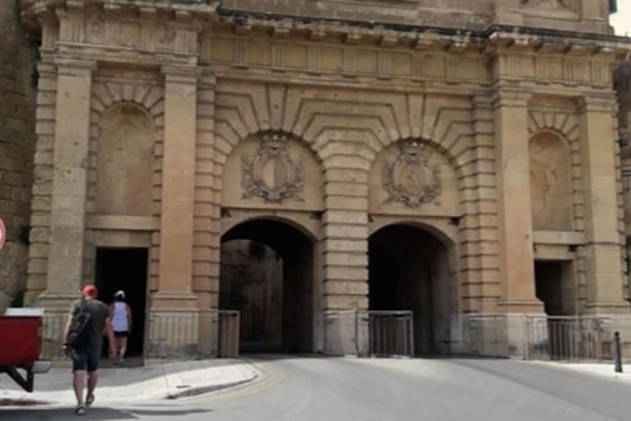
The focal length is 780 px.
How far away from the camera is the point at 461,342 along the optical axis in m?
22.9

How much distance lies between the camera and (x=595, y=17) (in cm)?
2430

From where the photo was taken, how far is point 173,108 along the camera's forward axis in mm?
20641

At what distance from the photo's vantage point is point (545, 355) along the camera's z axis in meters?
21.2

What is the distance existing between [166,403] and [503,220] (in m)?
13.0

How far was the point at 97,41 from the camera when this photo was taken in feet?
67.5

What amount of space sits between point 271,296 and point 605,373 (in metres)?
23.1

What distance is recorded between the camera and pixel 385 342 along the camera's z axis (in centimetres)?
2188

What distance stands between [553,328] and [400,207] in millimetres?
5671

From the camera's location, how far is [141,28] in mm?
20938

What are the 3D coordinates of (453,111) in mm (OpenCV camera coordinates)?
(4151, -2972, 23500)

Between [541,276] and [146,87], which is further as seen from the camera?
[541,276]

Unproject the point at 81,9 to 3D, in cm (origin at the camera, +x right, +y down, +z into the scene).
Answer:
(-611, -525, 2038)

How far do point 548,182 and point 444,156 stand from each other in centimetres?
350

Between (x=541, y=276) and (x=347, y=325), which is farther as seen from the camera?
(x=541, y=276)

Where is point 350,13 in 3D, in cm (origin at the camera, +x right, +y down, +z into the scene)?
(102, -580, 2292)

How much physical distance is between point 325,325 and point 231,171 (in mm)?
5053

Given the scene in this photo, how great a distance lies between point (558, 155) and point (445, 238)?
4522 mm

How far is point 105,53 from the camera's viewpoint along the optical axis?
67.6 ft

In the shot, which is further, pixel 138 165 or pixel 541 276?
pixel 541 276

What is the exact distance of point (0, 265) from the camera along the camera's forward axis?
21.4m
